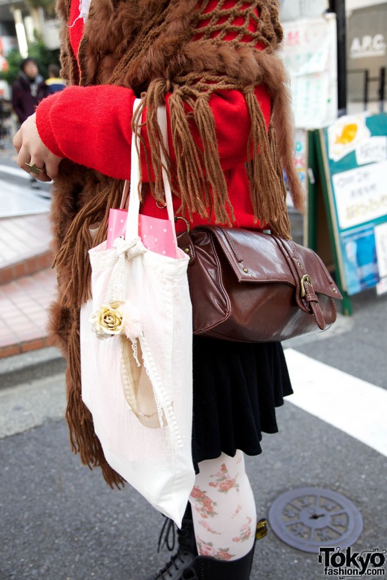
- breadth of the red sweater sleeve at column 109, row 127 (meters): 0.13
- camera range to the brown leather shoulder bag at column 256, row 286 (meters): 1.30
- the white canvas tote bag at column 142, row 357 measured length (meters): 0.60
